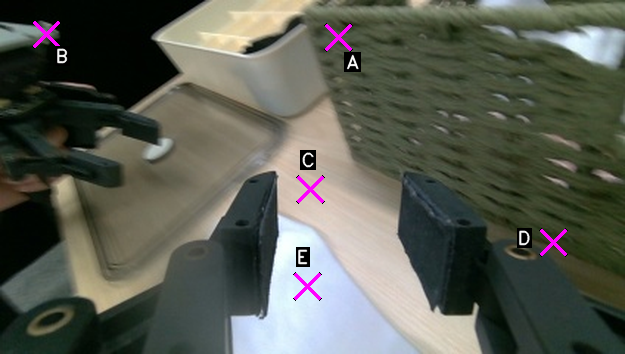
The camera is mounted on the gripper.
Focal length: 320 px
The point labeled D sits 15.8 cm from the camera.
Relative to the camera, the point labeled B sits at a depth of 26.3 cm.
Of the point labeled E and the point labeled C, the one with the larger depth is the point labeled C.
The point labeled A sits 17.1 cm from the camera.
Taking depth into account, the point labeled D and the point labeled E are 13.3 cm apart.
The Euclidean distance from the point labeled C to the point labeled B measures 25.3 cm.
